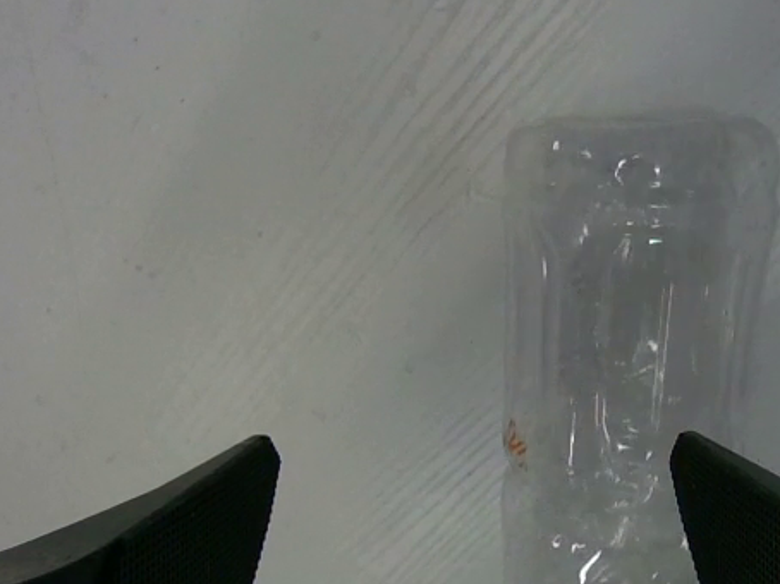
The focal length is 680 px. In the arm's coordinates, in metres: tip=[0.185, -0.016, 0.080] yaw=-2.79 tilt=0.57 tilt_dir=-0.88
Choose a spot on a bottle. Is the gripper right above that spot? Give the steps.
Bottle: pixel (641, 222)
Going straight down, the gripper lands at: (523, 336)
Gap right in the image ≈ 0.034 m
Gap up in the image ≈ 0.037 m
Image right, in the arm's axes = (cos(yaw), sin(yaw)) = (cos(-2.79), sin(-2.79)) = (-0.939, -0.344)
Image up, in the arm's axes = (-sin(yaw), cos(yaw)) = (0.344, -0.939)
Move = gap right × image right + gap up × image up = 0.034 × (-0.939, -0.344) + 0.037 × (0.344, -0.939) = (-0.019, -0.046) m
Goal = tip + move = (0.185, -0.016) + (-0.019, -0.046) = (0.166, -0.062) m
Length of the move = √((-0.019)² + (-0.046)²) = 0.050 m
Lined up (within 0.02 m)? 0.050 ≥ 0.02, so no
